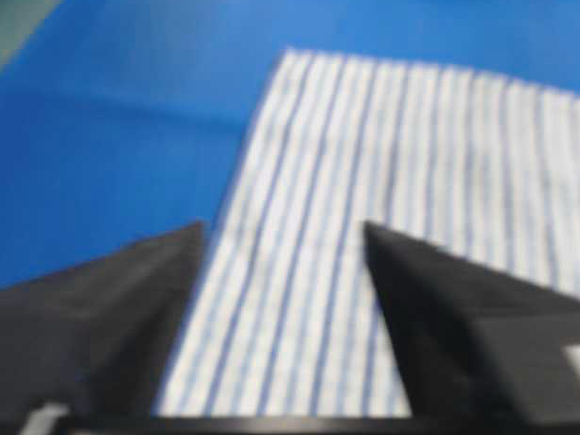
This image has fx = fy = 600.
Operator: the point at (526, 102) further from lens than the point at (107, 227)
Yes or no?
Robot: yes
Operator: Not the pixel distance, the real one: how far is the point at (294, 191) from the point at (77, 188)?
Robot: Best guess: 14.6 centimeters.
Operator: Tell me the distance between the camera and the point at (77, 188).
Robot: It's 39.8 centimeters away.
Operator: Need to know how much deeper the point at (575, 58) is than the point at (518, 196).
Robot: 10.8 centimeters.
Operator: What distance is the point at (294, 191) from the camera at?
Robot: Close to 40.9 centimeters.
Operator: Please tell me the depth of the point at (518, 197) as seen from the camera.
Robot: That's 41.4 centimeters.
